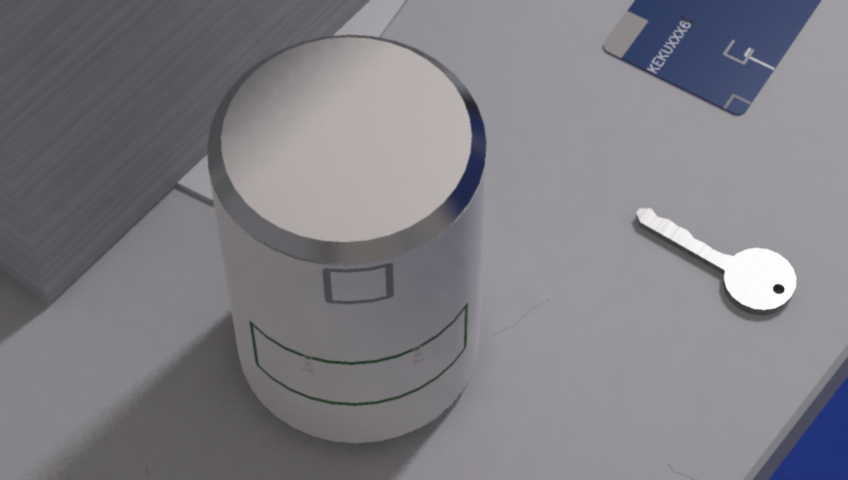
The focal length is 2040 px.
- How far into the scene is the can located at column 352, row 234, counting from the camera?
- Approximately 20.4 inches.
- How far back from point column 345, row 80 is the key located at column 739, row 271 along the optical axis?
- The gap is 3.6 inches.
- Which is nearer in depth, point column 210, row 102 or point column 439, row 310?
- It looks like point column 439, row 310 is nearer.
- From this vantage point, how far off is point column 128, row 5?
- About 22.7 inches.
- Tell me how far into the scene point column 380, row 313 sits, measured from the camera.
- 21.4 inches, roughly.
